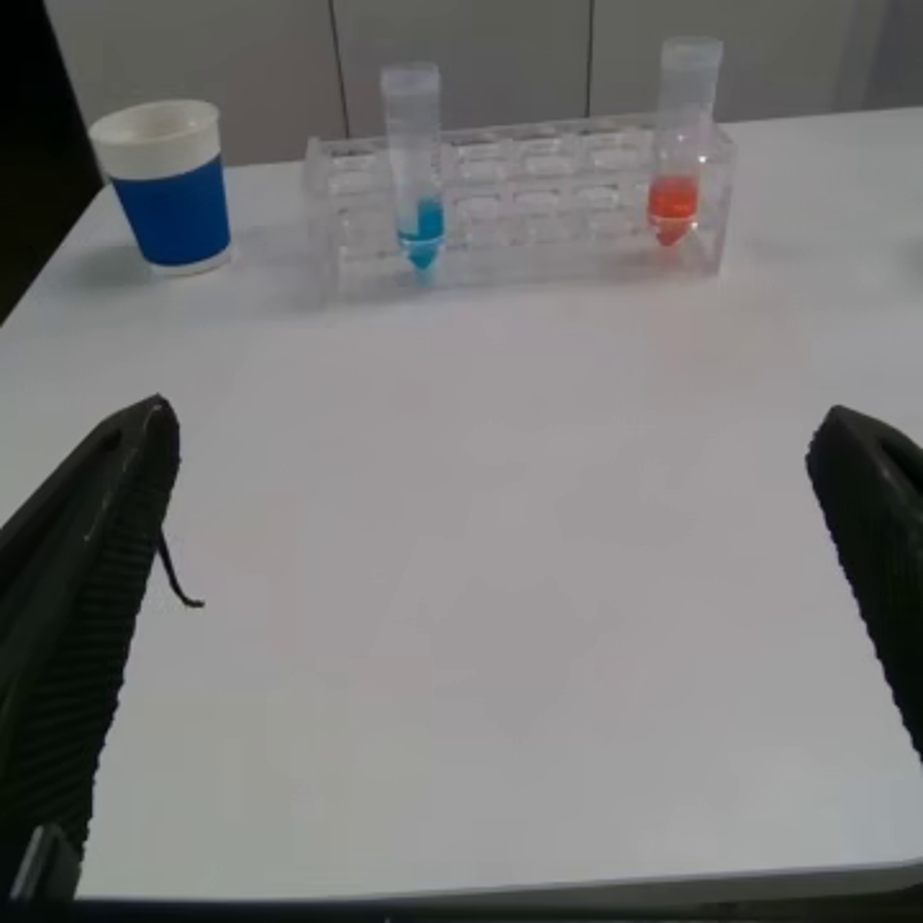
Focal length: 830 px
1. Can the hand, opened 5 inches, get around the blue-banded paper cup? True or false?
True
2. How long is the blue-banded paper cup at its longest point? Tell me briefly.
About 4 inches, I think.
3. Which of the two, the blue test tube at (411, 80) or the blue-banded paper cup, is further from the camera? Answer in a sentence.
The blue-banded paper cup, it's more distant.
